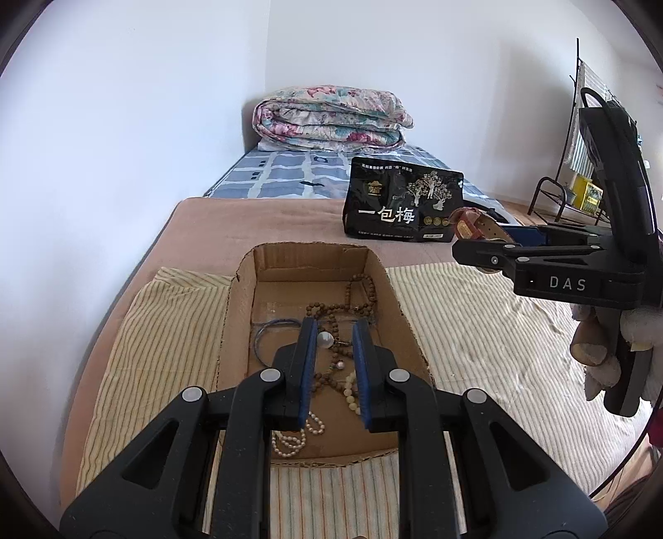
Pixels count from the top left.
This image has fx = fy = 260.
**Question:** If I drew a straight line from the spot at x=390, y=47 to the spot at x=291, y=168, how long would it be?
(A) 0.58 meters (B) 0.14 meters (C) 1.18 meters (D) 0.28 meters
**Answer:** C

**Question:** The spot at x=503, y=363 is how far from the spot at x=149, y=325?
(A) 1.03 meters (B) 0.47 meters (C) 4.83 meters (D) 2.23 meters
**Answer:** B

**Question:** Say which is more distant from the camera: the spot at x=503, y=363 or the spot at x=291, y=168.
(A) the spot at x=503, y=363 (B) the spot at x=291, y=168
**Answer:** B

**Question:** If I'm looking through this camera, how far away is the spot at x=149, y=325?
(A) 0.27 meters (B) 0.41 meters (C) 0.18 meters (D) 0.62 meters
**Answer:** A

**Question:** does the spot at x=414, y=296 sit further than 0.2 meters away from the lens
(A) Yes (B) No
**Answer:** A

